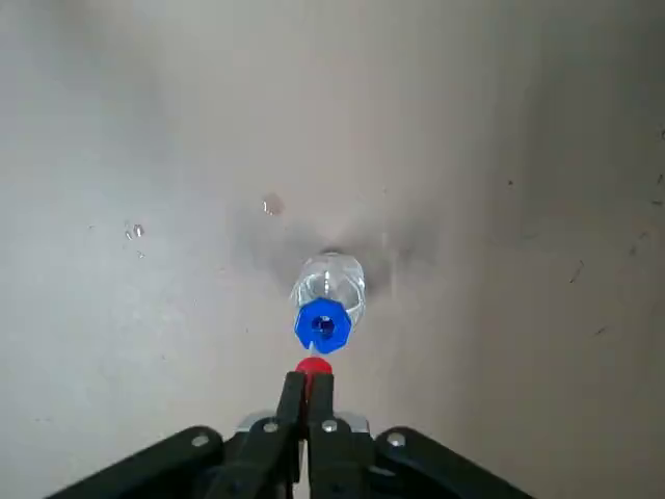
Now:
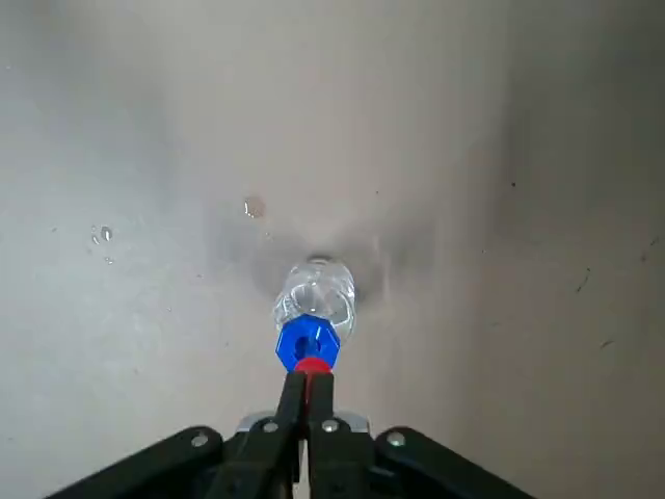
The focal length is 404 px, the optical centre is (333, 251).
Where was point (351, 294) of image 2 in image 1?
[361, 283]
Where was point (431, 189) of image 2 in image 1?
[435, 188]
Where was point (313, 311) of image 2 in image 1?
[327, 295]
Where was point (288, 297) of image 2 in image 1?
[303, 285]
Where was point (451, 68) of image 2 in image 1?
[451, 77]
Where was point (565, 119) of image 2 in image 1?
[558, 122]
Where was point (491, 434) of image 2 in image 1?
[495, 420]
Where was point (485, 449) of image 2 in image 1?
[489, 435]
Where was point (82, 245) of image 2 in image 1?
[115, 242]
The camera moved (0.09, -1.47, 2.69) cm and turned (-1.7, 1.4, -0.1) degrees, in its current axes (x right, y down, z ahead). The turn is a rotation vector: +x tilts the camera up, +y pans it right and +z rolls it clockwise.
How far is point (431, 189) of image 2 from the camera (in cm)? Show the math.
Match in image 1: (435, 188)
Lens distortion: small
Without the rotation = (435, 188) rotated by (1.7, -1.4, 0.1) degrees = (425, 176)
Shift in y = 176 − 189 = -13 px
Pixels from centre = 176 − 251 = -75 px
Depth = (focal length × move down − pixels from centre × move ahead) ÷ shift = (404 × (-1.47) − (-75) × 2.69) ÷ (-13) = (-593.88 − (-201.75)) ÷ (-13) = -392.13 ÷ (-13) = 30.2 cm
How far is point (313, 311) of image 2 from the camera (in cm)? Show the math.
Match in image 1: (327, 295)
Lens distortion: small
Without the rotation = (327, 295) rotated by (1.7, -1.4, 0.1) degrees = (317, 283)
Shift in y = 283 − 311 = -28 px
Pixels from centre = 283 − 251 = 32 px
Depth = (focal length × move down − pixels from centre × move ahead) ÷ shift = (404 × (-1.47) − 32 × 2.69) ÷ (-28) = (-593.88 − 86.08) ÷ (-28) = -679.96 ÷ (-28) = 24.3 cm
